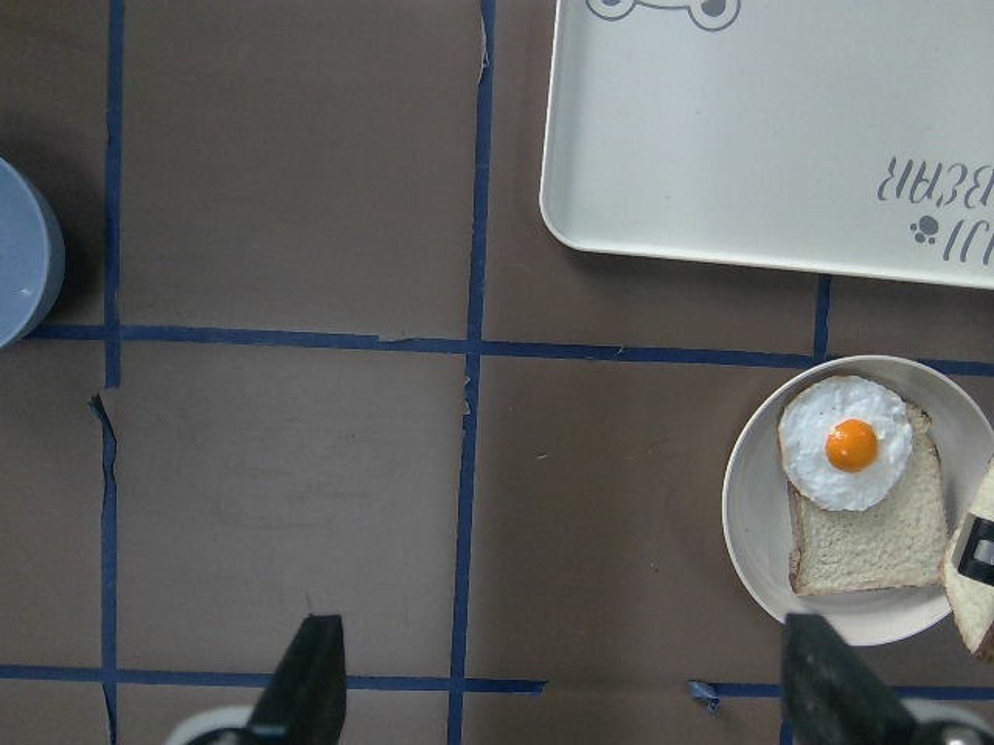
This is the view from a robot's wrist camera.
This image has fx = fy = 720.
The lateral shift required before the jaws line up with the bread at x=889, y=544 is 26 centimeters to the right.
In the photo, the plate at x=875, y=616 is found to the right of the gripper.
Only counting the approach direction, the plate at x=875, y=616 is forward of the fingertip plane by 33 centimeters.
Only counting the approach direction, the bread at x=889, y=544 is forward of the fingertip plane by 33 centimeters.
